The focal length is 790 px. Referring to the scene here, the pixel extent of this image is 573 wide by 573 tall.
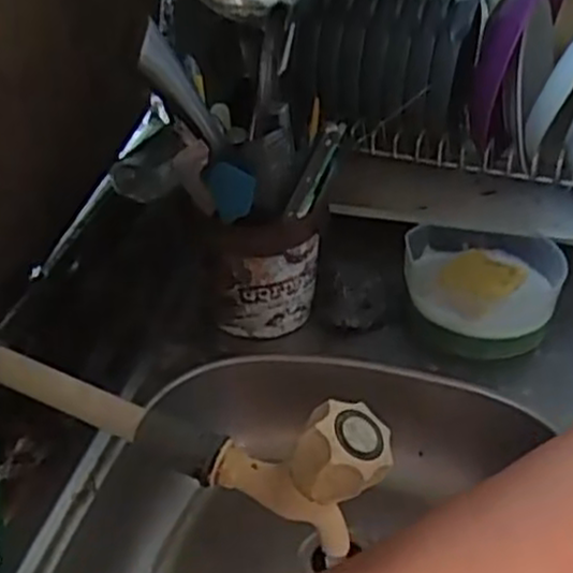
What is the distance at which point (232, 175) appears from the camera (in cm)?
61.4

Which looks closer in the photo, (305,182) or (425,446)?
(305,182)

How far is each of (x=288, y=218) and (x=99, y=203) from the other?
29.9cm

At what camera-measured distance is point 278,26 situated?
0.68 metres

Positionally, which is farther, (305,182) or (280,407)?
(280,407)

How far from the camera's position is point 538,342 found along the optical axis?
72.9 cm

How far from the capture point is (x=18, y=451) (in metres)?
0.62

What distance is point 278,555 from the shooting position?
0.69 m

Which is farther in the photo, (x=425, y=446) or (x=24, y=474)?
(x=425, y=446)

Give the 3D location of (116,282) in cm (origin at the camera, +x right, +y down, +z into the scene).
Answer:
(-16.3, -0.3, 76.1)

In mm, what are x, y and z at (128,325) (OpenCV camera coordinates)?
(-146, 36, 732)

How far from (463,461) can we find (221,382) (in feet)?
0.80

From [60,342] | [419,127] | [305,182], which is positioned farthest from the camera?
[419,127]

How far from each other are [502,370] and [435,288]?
100 mm

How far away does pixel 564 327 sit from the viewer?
76.0 centimetres

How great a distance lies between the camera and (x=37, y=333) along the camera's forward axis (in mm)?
706

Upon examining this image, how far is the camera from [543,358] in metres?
0.73

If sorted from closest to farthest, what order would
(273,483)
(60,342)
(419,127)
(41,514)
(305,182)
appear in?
(273,483) < (41,514) < (305,182) < (60,342) < (419,127)

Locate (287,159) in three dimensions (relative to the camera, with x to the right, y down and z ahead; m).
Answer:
(0.001, -0.106, 0.664)

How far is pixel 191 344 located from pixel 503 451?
1.037 ft

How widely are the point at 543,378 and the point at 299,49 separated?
38.4cm

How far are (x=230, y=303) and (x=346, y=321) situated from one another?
0.11 m

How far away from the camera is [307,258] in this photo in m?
0.71
